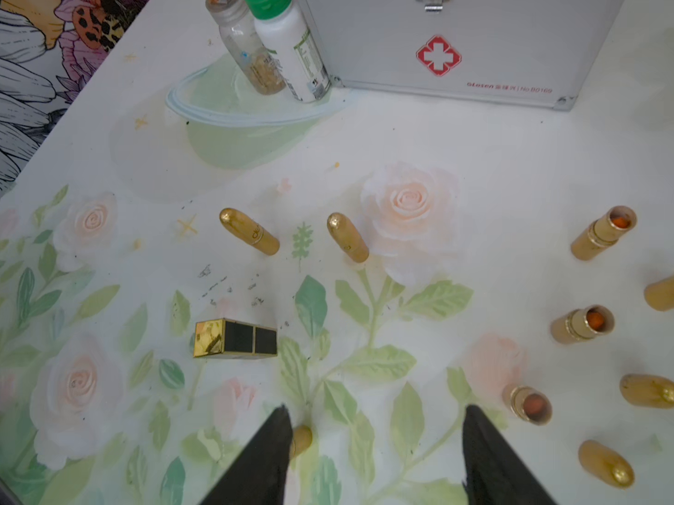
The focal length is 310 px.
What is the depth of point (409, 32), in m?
0.273
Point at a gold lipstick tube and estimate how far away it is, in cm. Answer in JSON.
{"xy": [603, 233], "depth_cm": 21.1}
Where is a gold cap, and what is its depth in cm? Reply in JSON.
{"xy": [237, 221], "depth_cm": 25.3}
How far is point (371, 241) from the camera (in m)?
0.294
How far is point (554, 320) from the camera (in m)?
0.241
